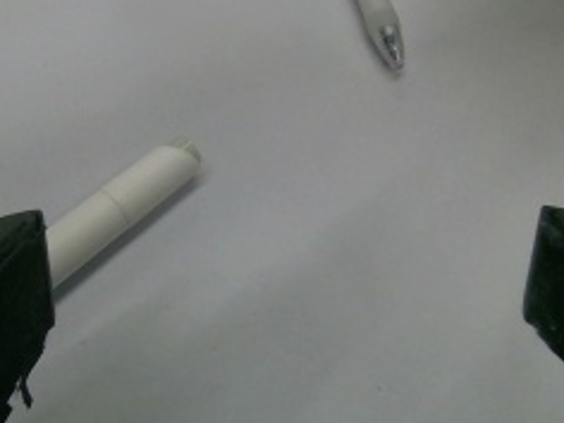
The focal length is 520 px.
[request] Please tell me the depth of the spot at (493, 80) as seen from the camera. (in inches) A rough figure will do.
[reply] Around 8 inches.
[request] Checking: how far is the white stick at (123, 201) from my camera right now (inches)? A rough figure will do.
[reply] 5 inches or so.
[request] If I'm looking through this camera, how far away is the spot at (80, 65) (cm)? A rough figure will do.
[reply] I'd estimate 16 centimetres.
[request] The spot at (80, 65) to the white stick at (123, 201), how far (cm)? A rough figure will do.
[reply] Best guess: 6 centimetres.
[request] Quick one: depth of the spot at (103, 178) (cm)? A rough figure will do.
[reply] Roughly 14 centimetres.
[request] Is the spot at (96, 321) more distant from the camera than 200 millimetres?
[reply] Nope.
